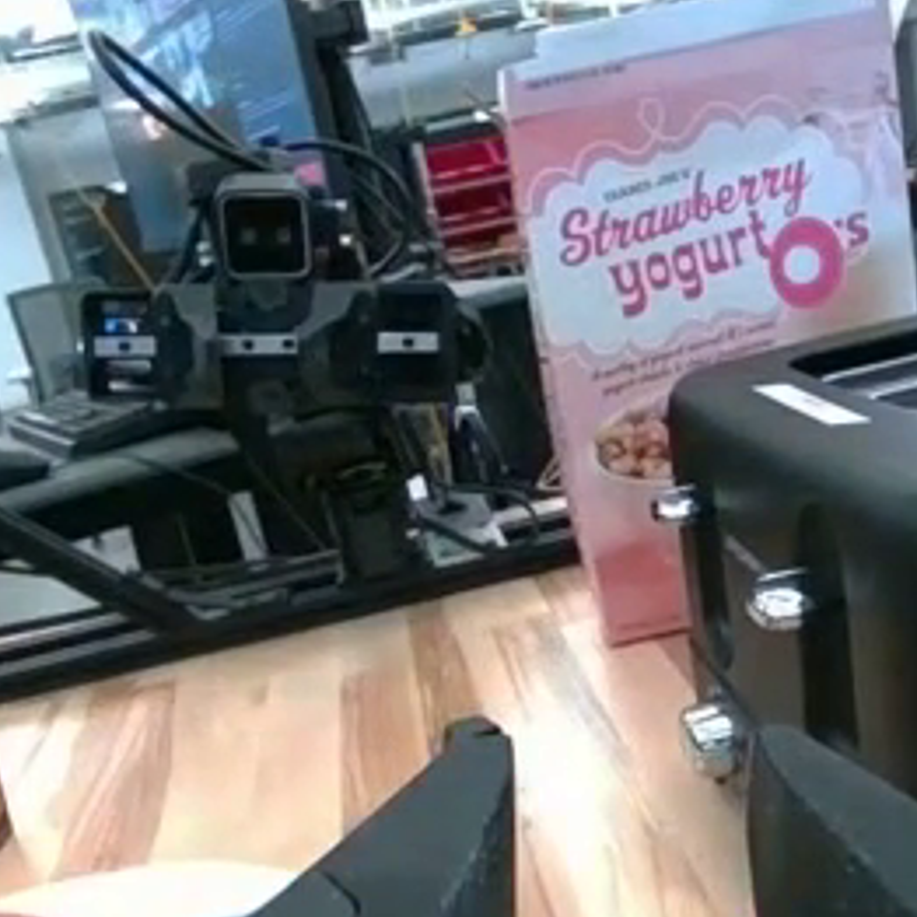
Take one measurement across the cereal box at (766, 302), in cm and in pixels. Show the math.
Actual span ≈ 20.4 cm
Endpoints: (536, 336), (914, 281)
Span in the image = √((914 − 536)² + (336 − 281)²) = 382 px
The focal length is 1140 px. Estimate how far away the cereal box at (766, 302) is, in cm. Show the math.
Depth = focal length × actual span ÷ span in the image = 1140 × 20.4 ÷ 382 = 60.9 cm
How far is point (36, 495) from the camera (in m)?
1.278
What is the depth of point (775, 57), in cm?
58.2
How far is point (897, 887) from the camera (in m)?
0.074
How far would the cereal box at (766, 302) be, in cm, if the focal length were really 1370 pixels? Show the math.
Depth = focal length × actual span ÷ span in the image = 1370 × 20.4 ÷ 382 = 73.2 cm
